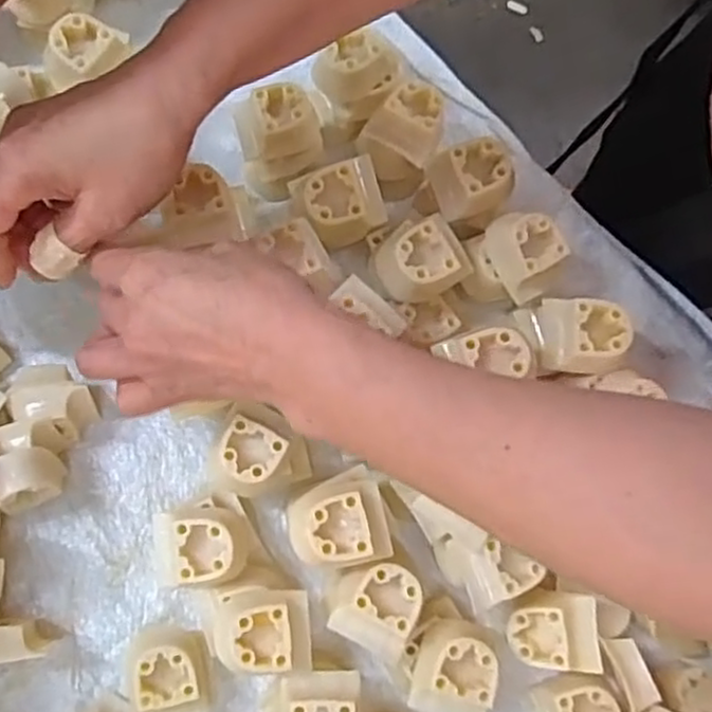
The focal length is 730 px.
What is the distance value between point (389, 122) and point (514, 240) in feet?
0.304

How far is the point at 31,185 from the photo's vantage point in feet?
0.944

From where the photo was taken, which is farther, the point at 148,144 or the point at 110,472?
the point at 110,472

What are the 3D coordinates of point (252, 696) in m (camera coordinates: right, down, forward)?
(-0.055, 0.179, 0.371)

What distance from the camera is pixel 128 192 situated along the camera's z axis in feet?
0.963

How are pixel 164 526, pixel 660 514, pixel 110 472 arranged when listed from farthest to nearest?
pixel 110 472
pixel 164 526
pixel 660 514

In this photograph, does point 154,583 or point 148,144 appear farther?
point 154,583

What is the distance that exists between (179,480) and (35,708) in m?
0.140

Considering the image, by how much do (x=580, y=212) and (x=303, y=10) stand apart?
24.6cm

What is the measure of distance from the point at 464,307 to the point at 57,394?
234mm

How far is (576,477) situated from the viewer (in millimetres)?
244

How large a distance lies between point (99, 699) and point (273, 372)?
0.213 metres

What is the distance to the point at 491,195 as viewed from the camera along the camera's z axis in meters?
0.416

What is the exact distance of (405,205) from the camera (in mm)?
455

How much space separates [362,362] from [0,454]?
0.651ft

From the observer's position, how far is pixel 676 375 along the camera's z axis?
0.461m

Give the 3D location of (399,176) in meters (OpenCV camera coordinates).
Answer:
(0.021, -0.102, 0.439)

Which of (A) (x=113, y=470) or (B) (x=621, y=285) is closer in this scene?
(A) (x=113, y=470)

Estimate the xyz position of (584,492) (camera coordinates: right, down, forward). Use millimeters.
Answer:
(69, 43, 242)

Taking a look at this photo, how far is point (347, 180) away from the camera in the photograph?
1.308 ft

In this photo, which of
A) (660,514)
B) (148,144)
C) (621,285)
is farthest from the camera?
(621,285)

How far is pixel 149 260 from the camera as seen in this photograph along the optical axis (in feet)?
0.964

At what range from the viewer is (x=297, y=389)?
28.4 cm
